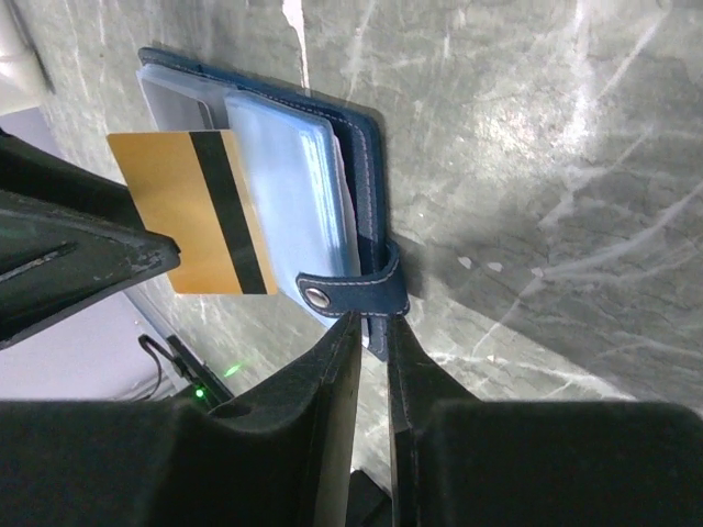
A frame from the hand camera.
Who's farther from the camera here, point [669, 121] or point [269, 328]? Point [269, 328]
Say the depth of point [646, 289]. Approximately 9.8 cm
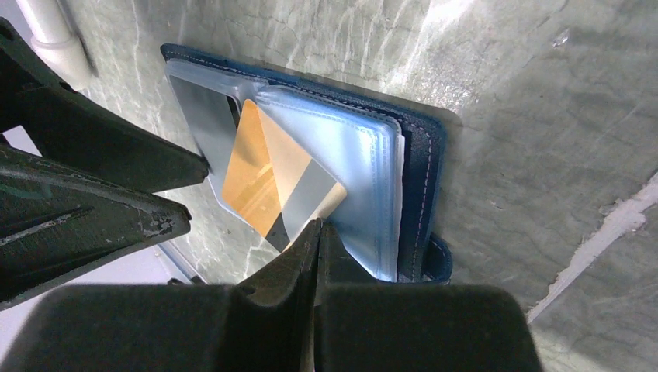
Who's farther from the camera here, point [406, 213] or point [643, 208]? Point [406, 213]
Say the depth of point [246, 241]. Approximately 26.3 cm
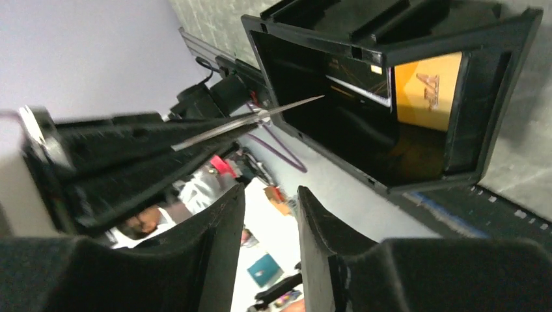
Who's farther from the camera here, point [13, 84] or point [327, 108]? Point [13, 84]
Say the depth of point [237, 95]. Approximately 52.3 cm
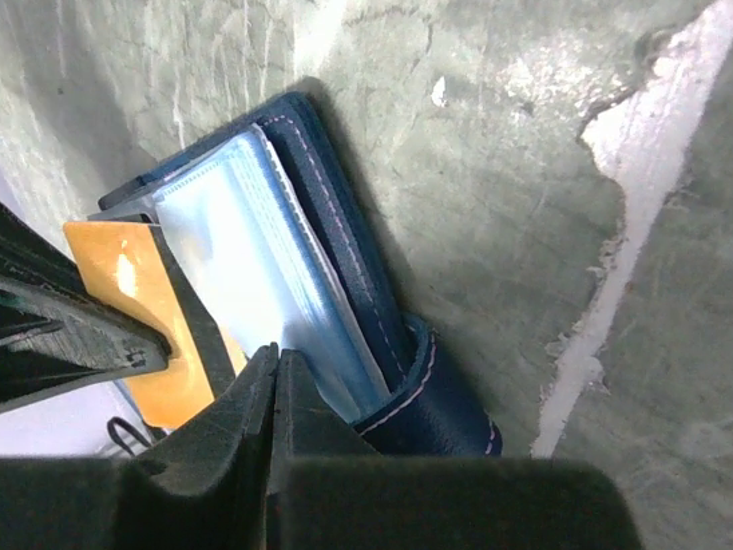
Who's farther from the camera here, point [96, 31] or point [46, 71]? Point [46, 71]
Say the depth of point [203, 31]. Approximately 11.1 cm
